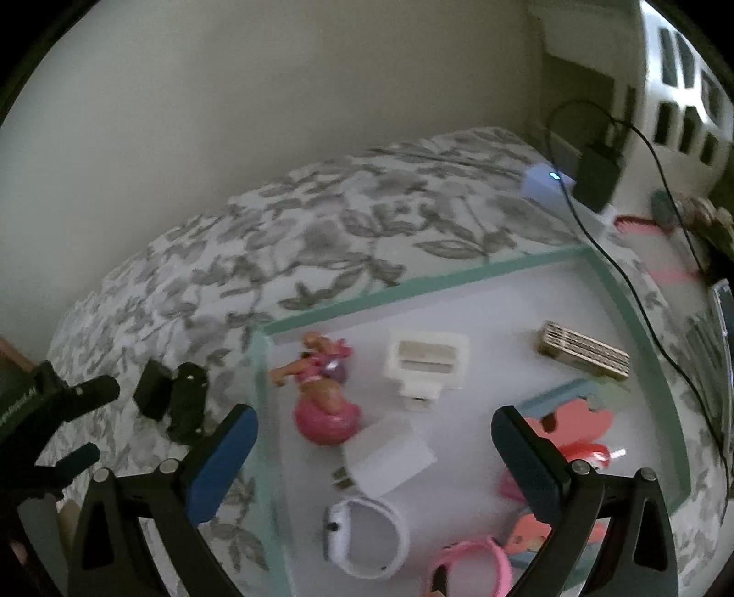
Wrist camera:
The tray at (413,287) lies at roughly 8 inches from the camera.
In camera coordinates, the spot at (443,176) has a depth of 12 inches.
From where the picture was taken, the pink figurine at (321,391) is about 6 inches away.
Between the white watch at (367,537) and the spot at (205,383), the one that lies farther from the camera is the spot at (205,383).
